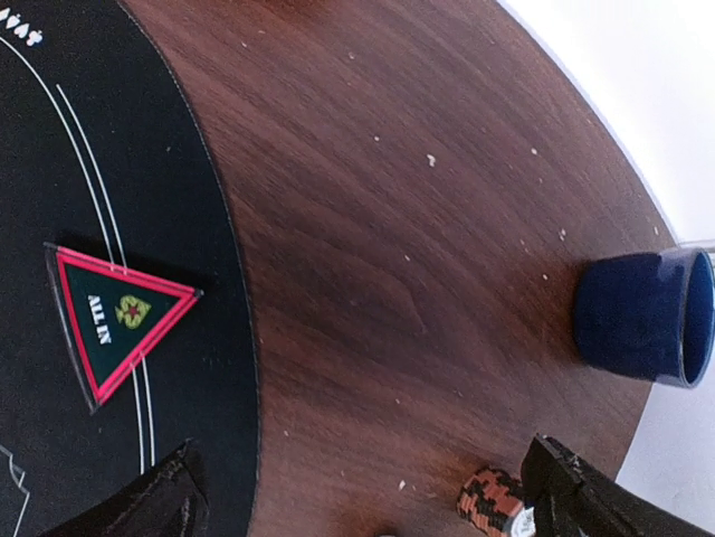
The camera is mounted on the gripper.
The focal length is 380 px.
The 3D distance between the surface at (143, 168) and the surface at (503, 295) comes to 19.4 centimeters.
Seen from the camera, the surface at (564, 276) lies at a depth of 23.1 centimeters.
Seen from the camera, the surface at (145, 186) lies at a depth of 13.5 centimeters.
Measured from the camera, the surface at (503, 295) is 20.7 centimeters away.
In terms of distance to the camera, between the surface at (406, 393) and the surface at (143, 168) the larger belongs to the surface at (406, 393).
